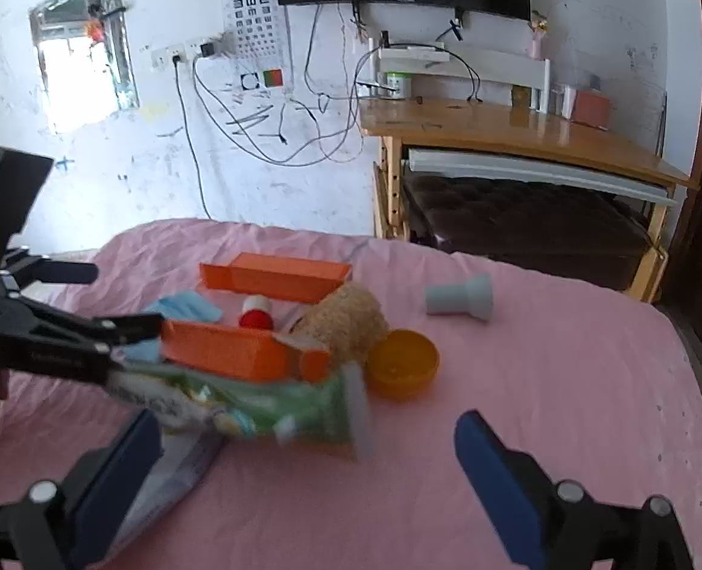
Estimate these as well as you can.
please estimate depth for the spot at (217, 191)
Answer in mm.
around 1632 mm
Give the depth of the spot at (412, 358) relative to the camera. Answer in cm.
around 20.2 cm
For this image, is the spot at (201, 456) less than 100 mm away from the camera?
no
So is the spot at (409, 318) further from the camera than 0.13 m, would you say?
yes
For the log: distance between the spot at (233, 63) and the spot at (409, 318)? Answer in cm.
around 149.8 cm
